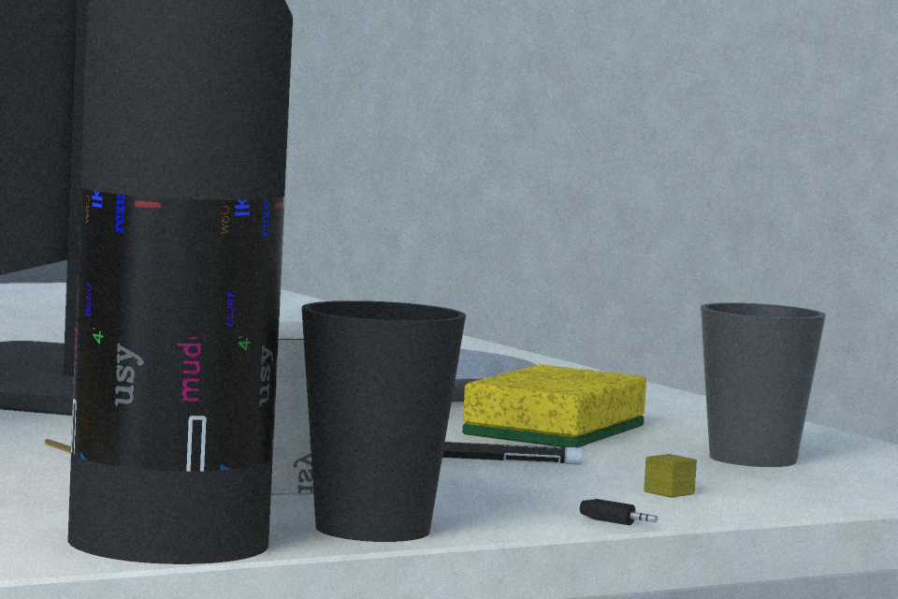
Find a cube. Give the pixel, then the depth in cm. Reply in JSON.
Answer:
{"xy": [670, 475], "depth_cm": 129.4}

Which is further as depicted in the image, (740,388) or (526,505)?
(740,388)

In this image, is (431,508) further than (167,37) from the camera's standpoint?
Yes

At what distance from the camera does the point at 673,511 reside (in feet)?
4.13

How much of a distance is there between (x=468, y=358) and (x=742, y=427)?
0.31 metres

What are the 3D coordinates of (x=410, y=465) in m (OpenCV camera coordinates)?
(-0.017, 0.074, 1.145)

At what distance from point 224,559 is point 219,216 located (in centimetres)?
14.7

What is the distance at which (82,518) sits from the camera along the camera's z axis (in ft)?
3.59

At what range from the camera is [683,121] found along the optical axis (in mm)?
4685

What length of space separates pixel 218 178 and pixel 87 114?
67mm

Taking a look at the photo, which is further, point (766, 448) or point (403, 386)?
point (766, 448)

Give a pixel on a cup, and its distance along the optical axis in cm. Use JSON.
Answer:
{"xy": [758, 380], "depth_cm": 139.0}

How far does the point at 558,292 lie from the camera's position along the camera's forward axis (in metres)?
4.98

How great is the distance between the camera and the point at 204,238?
3.502 feet

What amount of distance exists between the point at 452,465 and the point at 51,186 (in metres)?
0.31

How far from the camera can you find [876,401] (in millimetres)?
4319

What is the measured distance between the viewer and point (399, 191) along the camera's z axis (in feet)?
17.70

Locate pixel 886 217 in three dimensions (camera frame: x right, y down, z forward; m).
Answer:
(0.735, -0.138, 4.290)

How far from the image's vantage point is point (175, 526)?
3.541 feet
